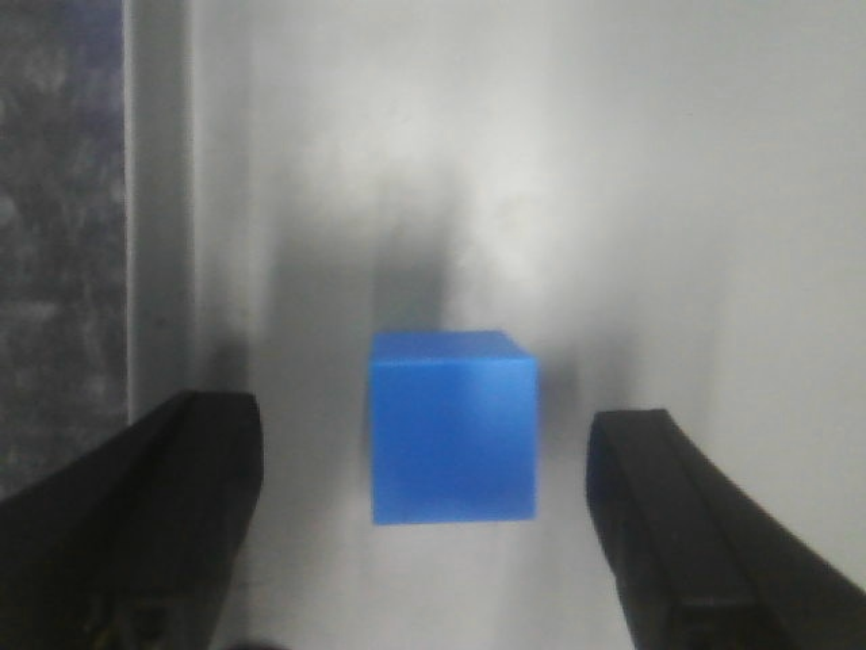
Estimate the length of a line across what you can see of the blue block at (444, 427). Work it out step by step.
Real size ≈ 3.4 cm
Endpoints: (371, 427), (536, 427)
Size in the image = 536 - 371 = 165 px
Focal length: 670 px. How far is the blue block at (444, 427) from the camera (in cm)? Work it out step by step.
Distance from the camera = focal length * real size / size in the image = 670 * 3.4 / 165 = 13.8 cm
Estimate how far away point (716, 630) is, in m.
0.07
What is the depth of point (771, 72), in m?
0.17
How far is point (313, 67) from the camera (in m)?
0.16
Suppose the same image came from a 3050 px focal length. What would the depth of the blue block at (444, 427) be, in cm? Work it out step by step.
Distance from the camera = focal length * real size / size in the image = 3050 * 3.4 / 165 = 62.8 cm
